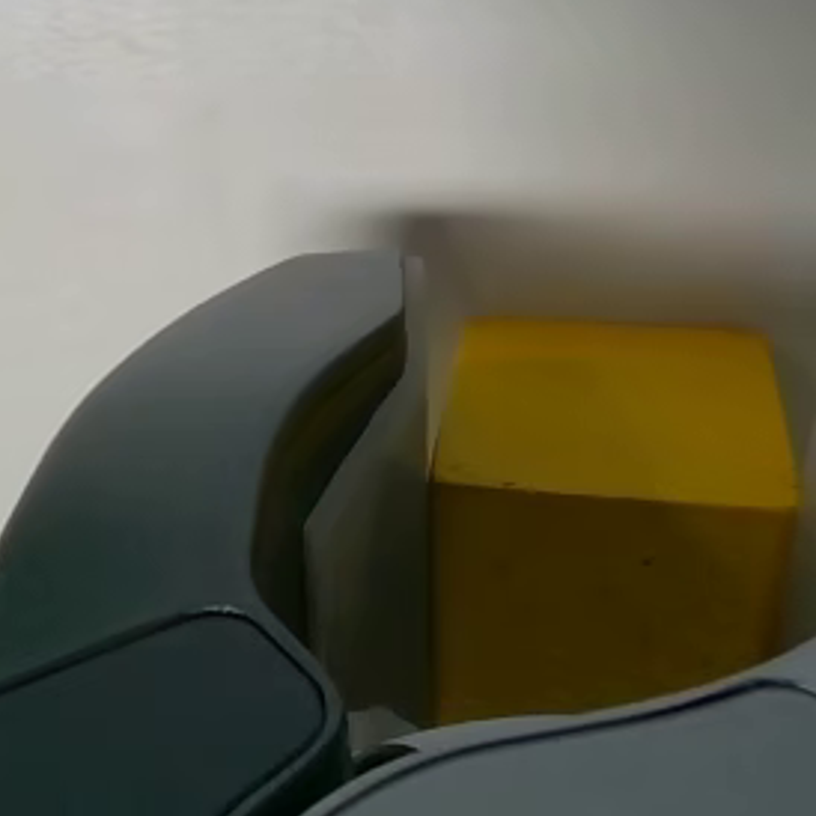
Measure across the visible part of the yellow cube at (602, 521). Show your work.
True span ≈ 3.6 cm
Edges: (433, 521), (793, 521)
Apparent span = 793 − 433 = 360 px
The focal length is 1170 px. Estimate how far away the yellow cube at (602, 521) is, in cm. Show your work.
Depth = focal length × true span ÷ apparent span = 1170 × 3.6 ÷ 360 = 11.7 cm
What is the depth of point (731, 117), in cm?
13.5
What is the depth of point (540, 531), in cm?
11.9
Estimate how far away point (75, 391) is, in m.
0.17
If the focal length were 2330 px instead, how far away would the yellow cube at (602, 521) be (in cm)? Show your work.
Depth = focal length × true span ÷ apparent span = 2330 × 3.6 ÷ 360 = 23.3 cm
